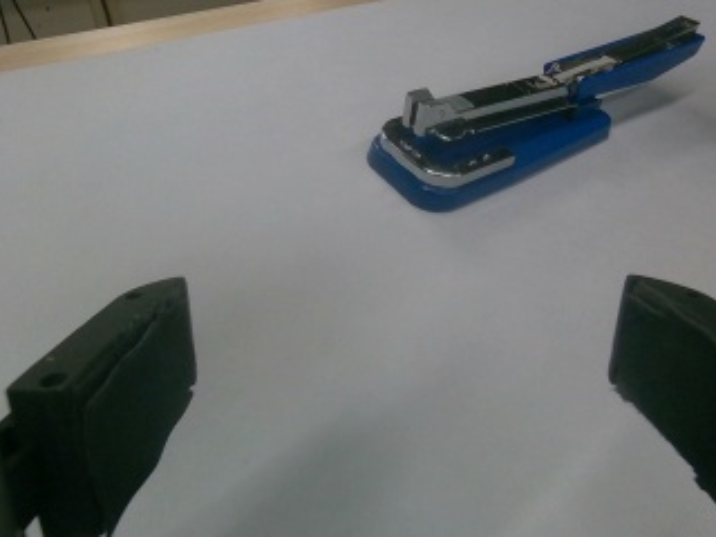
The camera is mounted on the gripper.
Query: From where this photo was taken, how far away is point (x=316, y=139)?
A. 36.5 cm
B. 25.0 cm
Result: B
Query: closer to camera: point (x=690, y=191) or point (x=562, y=500)?
A. point (x=562, y=500)
B. point (x=690, y=191)
Result: A
Query: Find out if point (x=625, y=146) is farther than 60 cm from the camera
A. No
B. Yes
Result: A
Query: Now find how far point (x=600, y=139) is from point (x=690, y=191).
A. 5.1 cm
B. 8.2 cm
C. 3.2 cm
D. 2.0 cm
Result: A
Query: What's the distance to point (x=381, y=260) from the camera position?
A. 13.0 cm
B. 19.4 cm
C. 8.7 cm
Result: B
Query: Estimate how far from the lens point (x=699, y=227) is.
A. 13.6 cm
B. 22.0 cm
Result: B
Query: Judging from the image, how far is point (x=381, y=260) from point (x=316, y=139)?
A. 5.5 cm
B. 9.0 cm
C. 3.3 cm
Result: B
Query: If I'm looking through this camera, how far away is point (x=600, y=139)?
A. 26.3 cm
B. 15.8 cm
Result: A
